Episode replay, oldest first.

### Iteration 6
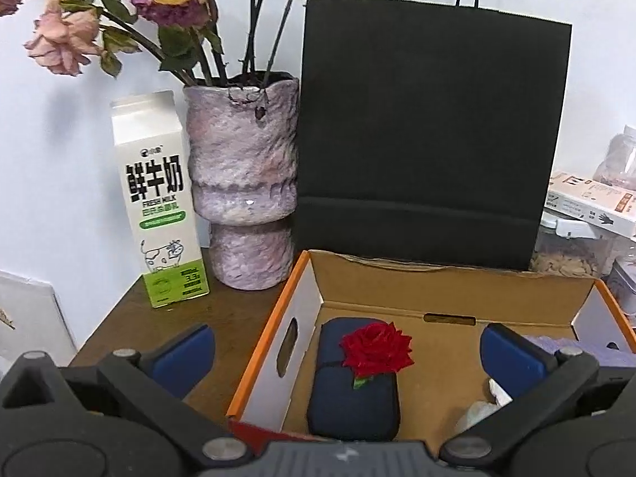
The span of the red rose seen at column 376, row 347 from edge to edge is 5.9 cm.

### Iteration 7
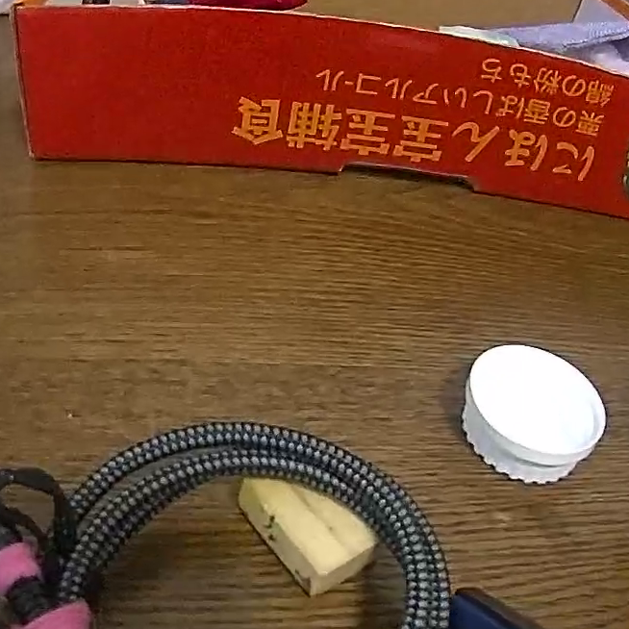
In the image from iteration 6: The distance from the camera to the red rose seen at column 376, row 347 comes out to 31.9 cm.
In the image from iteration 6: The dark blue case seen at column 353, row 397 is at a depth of 30.2 cm.
